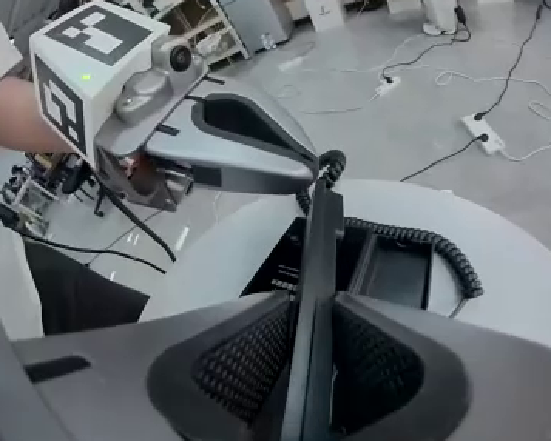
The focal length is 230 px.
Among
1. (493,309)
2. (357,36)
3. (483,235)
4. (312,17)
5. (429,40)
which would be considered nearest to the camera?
(493,309)

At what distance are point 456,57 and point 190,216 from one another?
200.7 centimetres

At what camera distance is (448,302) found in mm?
140

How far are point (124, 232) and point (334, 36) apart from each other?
266.7 centimetres

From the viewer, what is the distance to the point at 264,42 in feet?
7.10

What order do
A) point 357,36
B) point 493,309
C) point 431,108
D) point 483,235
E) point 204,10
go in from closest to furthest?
point 493,309, point 483,235, point 431,108, point 357,36, point 204,10

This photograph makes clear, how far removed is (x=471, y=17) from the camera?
41.03 inches

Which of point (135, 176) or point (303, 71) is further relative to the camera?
point (303, 71)

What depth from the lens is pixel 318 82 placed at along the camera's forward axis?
1.49 metres

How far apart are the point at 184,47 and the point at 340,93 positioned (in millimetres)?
1447

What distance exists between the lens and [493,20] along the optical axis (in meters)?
0.92

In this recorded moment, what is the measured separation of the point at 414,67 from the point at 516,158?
880mm

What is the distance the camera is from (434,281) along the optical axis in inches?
5.98

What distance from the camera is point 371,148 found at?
1021 millimetres

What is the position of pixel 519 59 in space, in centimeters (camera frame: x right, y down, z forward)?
(141.8, -92.9, 72.2)

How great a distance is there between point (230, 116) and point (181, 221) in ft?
5.00

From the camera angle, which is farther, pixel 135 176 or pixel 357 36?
pixel 357 36

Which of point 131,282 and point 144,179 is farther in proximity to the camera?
point 131,282

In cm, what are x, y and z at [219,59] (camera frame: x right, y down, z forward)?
(-69.7, -180.0, 231.0)

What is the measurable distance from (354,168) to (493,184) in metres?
0.60

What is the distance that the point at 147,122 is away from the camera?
0.14 metres

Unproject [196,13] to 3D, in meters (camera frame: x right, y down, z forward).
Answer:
(-1.087, -2.484, 2.225)

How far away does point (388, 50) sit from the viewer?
1.30 m
